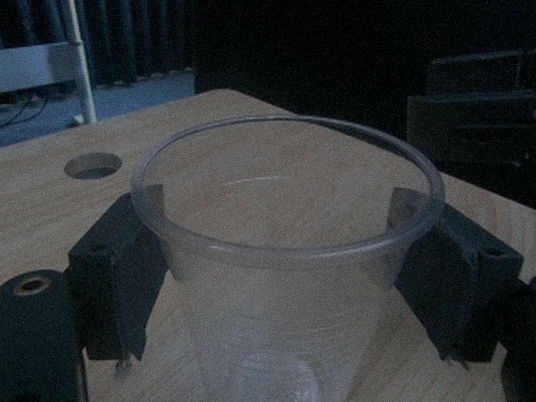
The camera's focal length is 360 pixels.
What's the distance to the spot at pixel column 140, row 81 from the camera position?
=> 220.9 cm.
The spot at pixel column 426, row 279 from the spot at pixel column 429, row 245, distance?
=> 0.7 cm.
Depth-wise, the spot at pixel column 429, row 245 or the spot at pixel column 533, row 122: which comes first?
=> The spot at pixel column 429, row 245.
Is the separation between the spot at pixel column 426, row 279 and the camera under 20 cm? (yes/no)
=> Yes.
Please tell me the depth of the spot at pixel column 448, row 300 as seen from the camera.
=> 7.5 cm.
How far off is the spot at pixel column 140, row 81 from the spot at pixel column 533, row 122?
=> 237.8 cm.
